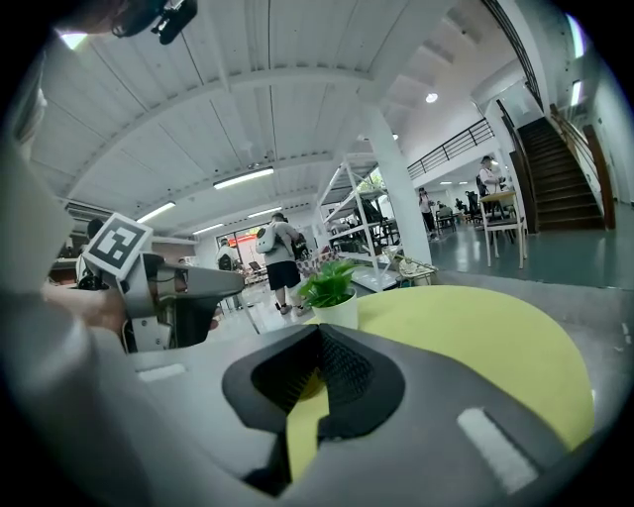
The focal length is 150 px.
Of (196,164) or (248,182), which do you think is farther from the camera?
(248,182)

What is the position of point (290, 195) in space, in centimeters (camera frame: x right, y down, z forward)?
(-90.5, -176.7, 455.1)

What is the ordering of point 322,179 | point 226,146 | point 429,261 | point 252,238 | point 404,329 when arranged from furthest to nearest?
point 252,238 > point 322,179 > point 226,146 > point 429,261 > point 404,329

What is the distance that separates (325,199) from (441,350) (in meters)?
3.095

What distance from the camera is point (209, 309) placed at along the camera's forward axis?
5.99 inches

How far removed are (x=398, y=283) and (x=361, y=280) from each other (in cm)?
69.9

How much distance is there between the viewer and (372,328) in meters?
0.313

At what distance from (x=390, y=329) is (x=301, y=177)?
422.7cm

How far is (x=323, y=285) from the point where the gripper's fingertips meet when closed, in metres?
0.208

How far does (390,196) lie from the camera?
1699 millimetres

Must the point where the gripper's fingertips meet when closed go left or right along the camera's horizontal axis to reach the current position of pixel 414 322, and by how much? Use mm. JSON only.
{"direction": "right", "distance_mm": 217}

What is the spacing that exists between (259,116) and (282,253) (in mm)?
1954

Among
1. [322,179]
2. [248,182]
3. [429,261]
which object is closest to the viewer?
[429,261]

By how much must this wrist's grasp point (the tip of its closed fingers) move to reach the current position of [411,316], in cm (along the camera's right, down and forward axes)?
(22.4, 10.1, 19.6)

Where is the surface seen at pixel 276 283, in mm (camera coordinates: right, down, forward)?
(-596, 462, 2038)

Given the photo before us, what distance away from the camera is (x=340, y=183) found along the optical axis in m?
2.311

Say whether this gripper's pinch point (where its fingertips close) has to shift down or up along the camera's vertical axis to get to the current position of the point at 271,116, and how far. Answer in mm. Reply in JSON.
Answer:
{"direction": "up", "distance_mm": 1925}

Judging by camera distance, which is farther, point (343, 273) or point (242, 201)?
point (242, 201)

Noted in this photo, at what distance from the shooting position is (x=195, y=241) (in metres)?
4.429

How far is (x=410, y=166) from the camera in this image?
5.745 meters

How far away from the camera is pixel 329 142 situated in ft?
8.423

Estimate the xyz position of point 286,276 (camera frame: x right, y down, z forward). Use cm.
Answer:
(-44.8, 35.7, 202.2)

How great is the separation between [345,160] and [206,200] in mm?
3639

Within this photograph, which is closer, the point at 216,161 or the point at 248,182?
the point at 216,161

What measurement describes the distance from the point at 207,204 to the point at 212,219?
2.567ft

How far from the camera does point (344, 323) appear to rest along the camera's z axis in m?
0.291

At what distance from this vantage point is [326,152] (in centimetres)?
290.8
